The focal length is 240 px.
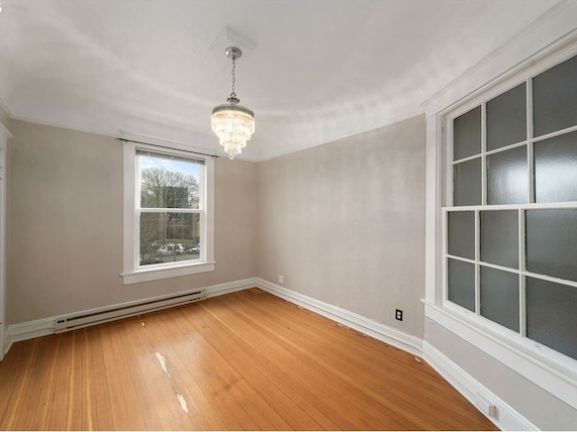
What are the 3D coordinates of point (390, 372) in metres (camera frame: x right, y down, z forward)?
(0.87, 1.36, 2.09)

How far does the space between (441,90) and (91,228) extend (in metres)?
3.96

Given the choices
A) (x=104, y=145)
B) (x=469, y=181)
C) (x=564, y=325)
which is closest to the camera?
(x=564, y=325)

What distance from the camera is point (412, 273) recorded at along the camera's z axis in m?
2.43

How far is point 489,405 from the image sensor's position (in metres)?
1.63

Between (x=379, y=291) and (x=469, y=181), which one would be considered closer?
(x=469, y=181)

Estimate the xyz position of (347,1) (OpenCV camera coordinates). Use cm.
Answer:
(34, -127, 142)

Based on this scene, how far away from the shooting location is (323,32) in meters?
1.67

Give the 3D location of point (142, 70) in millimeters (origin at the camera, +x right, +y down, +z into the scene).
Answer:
(-1312, -1308, 2061)

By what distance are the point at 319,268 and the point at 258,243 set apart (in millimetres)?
1463

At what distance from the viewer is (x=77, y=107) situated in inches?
104

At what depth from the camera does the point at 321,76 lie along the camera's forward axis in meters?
2.21

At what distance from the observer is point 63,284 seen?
2589 mm

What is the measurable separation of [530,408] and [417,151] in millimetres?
1983

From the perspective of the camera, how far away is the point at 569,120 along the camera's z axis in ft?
4.41

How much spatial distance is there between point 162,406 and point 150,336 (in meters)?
1.13

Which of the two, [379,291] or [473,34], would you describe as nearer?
[473,34]

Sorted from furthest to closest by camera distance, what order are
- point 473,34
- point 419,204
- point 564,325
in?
point 419,204, point 473,34, point 564,325

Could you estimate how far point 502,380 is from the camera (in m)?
1.58

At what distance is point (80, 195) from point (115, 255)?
838 mm

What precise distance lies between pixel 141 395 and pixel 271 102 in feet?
9.80

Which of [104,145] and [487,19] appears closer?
[487,19]

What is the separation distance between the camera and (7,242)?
7.29 feet
